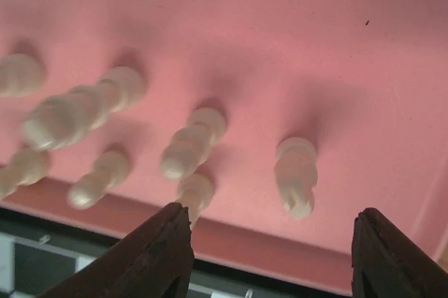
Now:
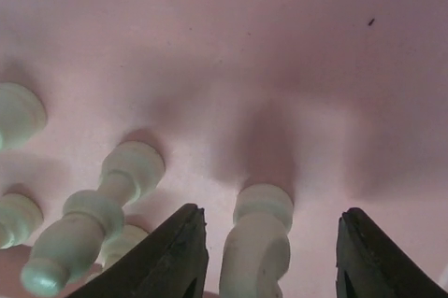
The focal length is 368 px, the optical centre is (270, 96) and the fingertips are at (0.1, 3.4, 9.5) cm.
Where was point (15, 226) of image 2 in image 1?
[116, 172]
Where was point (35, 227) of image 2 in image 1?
[125, 176]
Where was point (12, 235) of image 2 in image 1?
[113, 180]
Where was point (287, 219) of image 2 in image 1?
[313, 161]
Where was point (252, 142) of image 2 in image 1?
[288, 106]
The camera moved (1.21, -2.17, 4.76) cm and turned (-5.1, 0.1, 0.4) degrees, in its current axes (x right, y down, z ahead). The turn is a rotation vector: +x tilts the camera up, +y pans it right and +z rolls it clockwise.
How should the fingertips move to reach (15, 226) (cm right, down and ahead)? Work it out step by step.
Same point in image 1: (116, 172)
Lens distortion: small
Corrected for the turn = (116, 172) rotated by (5.1, -0.1, -0.4) degrees = (118, 139)
Disparity in x = 118 - 15 = 103 px
Pixels from centre = 118 - 270 = -152 px
Depth = (focal length * move right - pixels from centre * move ahead) / disparity = (368 * 1.21 - (-152) * 4.76) / 103 = (445.28 - (-723.52)) / 103 = 1168.8 / 103 = 11.3 cm
Right of the camera = (x - centre x) * depth / focal length = (15 - 270) * 11.3 / 368 = -7.8 cm
Down from the camera = (y - centre y) * depth / focal length = (226 - 96) * 11.3 / 368 = 4.0 cm
From the fingertips = (right, down, depth) - fingertips = (-7.8, 4.0, 11.3) - (0.1, 3.4, 9.5) = (-7.9, 0.6, 1.8) cm
Is that point where the fingertips would close? no
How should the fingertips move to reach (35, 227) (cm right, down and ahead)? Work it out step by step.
Same point in image 1: (125, 176)
Lens distortion: small
Corrected for the turn = (125, 176) rotated by (5.1, -0.1, -0.4) degrees = (127, 143)
Disparity in x = 127 - 35 = 92 px
Pixels from centre = 127 - 270 = -143 px
Depth = (focal length * move right - pixels from centre * move ahead) / disparity = (368 * 1.21 - (-143) * 4.76) / 92 = (445.28 - (-680.68)) / 92 = 1125.96 / 92 = 12.2 cm
Right of the camera = (x - centre x) * depth / focal length = (35 - 270) * 12.2 / 368 = -7.8 cm
Down from the camera = (y - centre y) * depth / focal length = (227 - 96) * 12.2 / 368 = 4.3 cm
From the fingertips = (right, down, depth) - fingertips = (-7.8, 4.3, 12.2) - (0.1, 3.4, 9.5) = (-7.9, 0.9, 2.7) cm
Is that point where the fingertips would close? no
